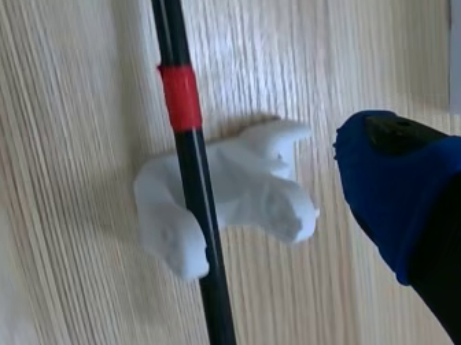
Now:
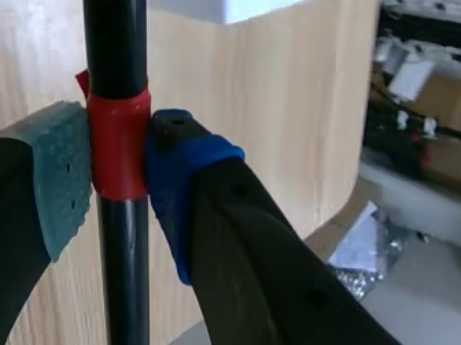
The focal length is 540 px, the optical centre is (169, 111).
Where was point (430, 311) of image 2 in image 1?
out of view
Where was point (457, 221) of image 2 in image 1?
out of view
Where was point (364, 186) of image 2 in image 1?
out of view
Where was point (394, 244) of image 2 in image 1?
out of view
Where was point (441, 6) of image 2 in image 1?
out of view
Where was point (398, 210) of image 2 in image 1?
out of view
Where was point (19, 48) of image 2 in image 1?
hidden
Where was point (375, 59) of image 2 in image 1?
out of view
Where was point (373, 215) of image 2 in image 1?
out of view
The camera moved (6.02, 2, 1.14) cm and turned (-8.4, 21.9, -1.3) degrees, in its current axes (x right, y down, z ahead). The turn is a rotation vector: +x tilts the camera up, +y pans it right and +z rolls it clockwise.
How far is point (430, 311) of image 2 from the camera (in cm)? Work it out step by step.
Match in image 1: out of view, so can't triangulate
Depth by eye: about 211.4 cm
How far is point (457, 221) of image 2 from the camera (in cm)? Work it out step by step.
Match in image 1: out of view, so can't triangulate
Depth by eye: about 206.4 cm
